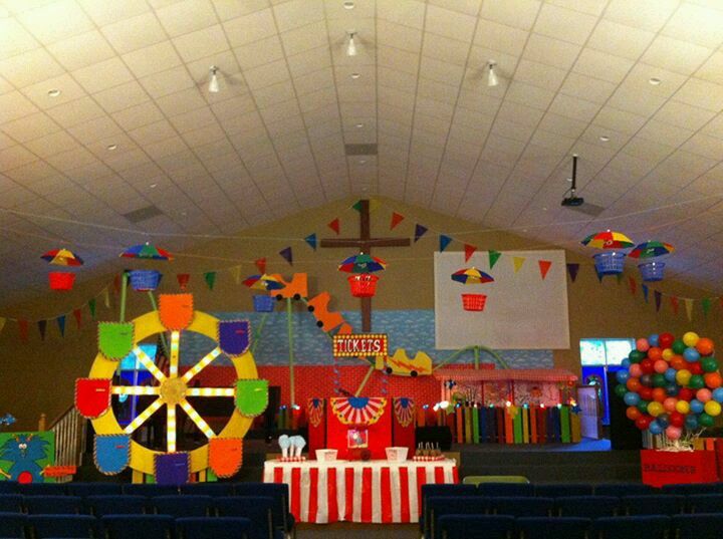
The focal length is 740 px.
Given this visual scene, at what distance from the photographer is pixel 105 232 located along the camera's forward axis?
45.7 feet

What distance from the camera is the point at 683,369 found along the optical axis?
11109 millimetres

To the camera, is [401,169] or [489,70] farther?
[401,169]

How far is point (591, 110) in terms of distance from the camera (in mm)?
9805

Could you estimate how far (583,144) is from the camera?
10938 millimetres

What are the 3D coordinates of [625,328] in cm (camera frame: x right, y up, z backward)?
(593, -133, -1670)

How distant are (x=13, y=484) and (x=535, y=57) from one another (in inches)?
291

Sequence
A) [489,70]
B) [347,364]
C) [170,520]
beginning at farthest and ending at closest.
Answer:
[347,364] → [489,70] → [170,520]

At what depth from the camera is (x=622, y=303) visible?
16797 millimetres

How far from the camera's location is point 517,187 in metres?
13.8

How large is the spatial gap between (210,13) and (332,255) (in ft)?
30.9

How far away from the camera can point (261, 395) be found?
35.6ft

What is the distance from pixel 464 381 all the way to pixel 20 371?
9837mm

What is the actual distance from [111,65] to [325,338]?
949 cm

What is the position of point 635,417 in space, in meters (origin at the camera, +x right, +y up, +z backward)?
(4.28, -2.31, -11.62)

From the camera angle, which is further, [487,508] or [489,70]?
[489,70]

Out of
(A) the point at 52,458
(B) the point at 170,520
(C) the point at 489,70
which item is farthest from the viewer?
(A) the point at 52,458

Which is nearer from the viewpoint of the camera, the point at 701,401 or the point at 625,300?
the point at 701,401

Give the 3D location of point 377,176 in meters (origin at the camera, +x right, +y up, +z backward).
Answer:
(0.33, 2.01, -15.94)

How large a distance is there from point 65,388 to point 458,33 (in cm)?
1217

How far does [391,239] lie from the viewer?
1686 cm

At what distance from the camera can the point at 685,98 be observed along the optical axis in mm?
8656

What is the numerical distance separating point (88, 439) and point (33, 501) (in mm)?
6258
